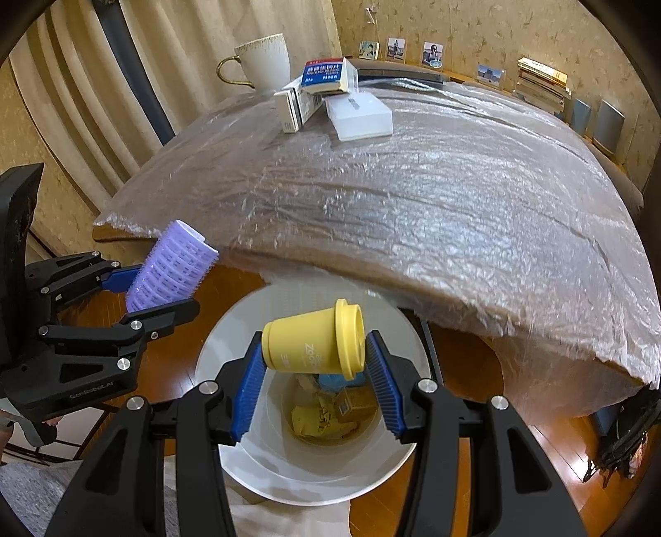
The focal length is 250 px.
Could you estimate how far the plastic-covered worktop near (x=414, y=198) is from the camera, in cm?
15.9 cm
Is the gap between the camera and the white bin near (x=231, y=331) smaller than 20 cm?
no
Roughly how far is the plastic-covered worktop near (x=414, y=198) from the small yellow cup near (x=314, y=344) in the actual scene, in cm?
12.3 cm
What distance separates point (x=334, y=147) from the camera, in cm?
21.1 cm
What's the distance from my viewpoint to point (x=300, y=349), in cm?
9.6 cm
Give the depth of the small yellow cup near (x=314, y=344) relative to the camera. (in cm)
9.4 cm
